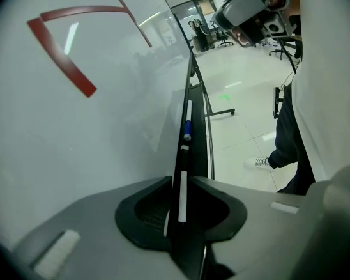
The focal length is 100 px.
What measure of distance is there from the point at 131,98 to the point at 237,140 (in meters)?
1.015

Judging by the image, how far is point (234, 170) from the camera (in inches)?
29.18

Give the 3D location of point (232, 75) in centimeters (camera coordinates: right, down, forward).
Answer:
(109.5, -123.3, 141.5)

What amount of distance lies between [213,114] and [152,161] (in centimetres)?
114.4

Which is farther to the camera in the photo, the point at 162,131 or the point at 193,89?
the point at 193,89

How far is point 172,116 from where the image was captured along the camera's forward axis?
16.1 centimetres

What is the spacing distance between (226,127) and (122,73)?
43.38 inches

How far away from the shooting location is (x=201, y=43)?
8.519 feet

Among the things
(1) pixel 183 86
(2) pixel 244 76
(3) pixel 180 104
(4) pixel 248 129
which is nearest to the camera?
(3) pixel 180 104

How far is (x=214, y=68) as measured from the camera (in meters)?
1.826

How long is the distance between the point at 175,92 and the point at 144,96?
0.102 meters

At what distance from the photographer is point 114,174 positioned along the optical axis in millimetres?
64

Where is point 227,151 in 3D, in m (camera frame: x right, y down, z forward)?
(0.497, 0.122, 0.850)

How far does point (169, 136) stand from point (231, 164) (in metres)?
0.847

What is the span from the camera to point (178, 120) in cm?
18.1

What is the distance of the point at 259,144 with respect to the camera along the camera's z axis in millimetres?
719

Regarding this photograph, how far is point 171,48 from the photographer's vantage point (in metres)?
0.204

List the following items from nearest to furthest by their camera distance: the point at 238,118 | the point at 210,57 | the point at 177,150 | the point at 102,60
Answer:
the point at 102,60
the point at 177,150
the point at 238,118
the point at 210,57

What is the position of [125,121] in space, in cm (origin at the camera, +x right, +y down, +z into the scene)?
(-4.3, -1.6, 7.8)

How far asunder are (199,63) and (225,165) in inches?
116.64

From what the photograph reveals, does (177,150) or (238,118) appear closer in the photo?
(177,150)

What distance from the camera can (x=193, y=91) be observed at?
0.802ft

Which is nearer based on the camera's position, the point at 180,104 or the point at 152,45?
the point at 152,45
